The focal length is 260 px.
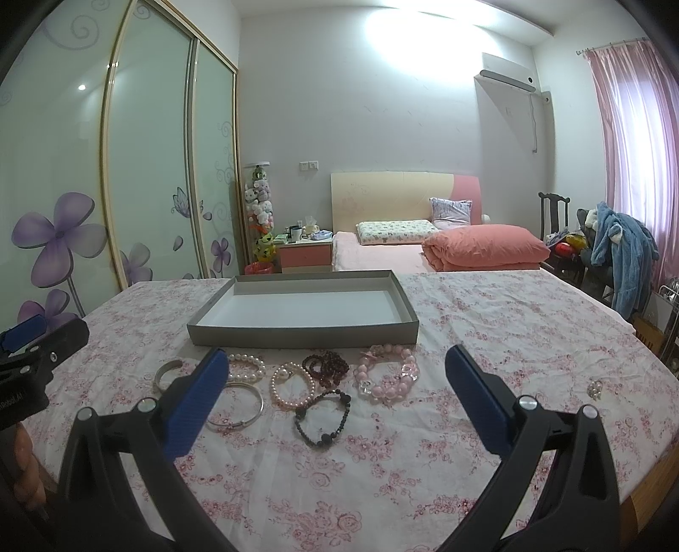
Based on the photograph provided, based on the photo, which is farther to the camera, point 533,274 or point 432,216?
point 432,216

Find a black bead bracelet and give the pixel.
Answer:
[325, 418]

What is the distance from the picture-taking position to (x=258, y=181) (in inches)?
83.35

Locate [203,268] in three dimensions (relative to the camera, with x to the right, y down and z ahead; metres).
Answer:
(-0.958, -0.062, 1.675)

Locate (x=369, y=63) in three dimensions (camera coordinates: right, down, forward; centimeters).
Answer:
(30.4, -208.8, 191.0)

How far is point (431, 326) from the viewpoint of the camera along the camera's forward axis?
0.371m

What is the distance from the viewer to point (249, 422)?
218 millimetres

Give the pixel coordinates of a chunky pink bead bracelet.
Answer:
(388, 378)

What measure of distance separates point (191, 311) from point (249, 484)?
380 millimetres

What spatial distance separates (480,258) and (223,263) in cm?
184.4

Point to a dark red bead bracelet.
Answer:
(327, 367)

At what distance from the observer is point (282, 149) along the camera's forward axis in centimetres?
220.9

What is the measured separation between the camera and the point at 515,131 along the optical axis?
207.2cm

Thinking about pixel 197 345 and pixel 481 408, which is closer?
pixel 481 408

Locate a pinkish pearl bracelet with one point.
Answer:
[293,384]

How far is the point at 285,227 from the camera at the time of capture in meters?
2.447

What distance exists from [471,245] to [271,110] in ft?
6.990

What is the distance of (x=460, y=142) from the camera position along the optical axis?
2159 mm

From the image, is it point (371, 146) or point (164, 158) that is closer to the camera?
point (164, 158)

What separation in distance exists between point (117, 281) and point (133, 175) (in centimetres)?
53.0

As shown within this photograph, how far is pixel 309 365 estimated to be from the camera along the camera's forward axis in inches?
12.01
